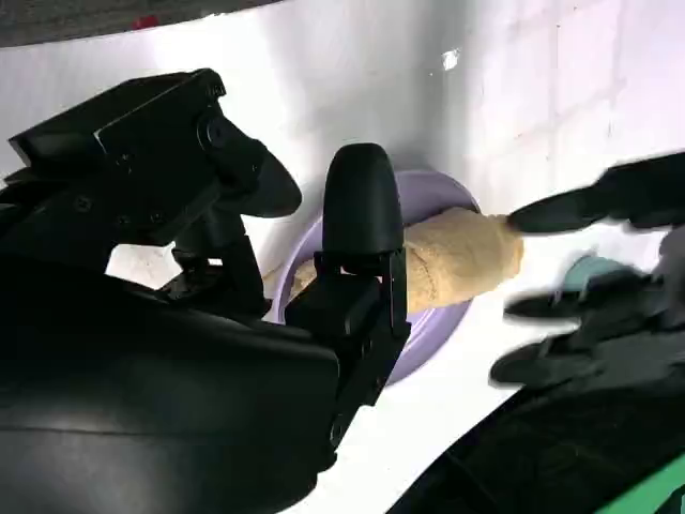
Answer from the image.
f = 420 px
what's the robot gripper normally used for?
It's normally used for grasping and moving objects.
What's the spatial distance between the spot at (460, 252) and the lilac plate at (428, 343)?
Approx. 13.0 cm.
Say the depth of point (423, 48).
Approx. 29.7 cm.
Tell me how much more distant the spot at (460, 252) is than point (615, 307).
Approx. 8.9 cm.
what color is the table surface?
The table surface is white.
Which one is farther, camera-wise: the lilac plate at (428, 343) or point (458, 258)?
The lilac plate at (428, 343).
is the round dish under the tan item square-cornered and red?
No, the dish is round and purple.
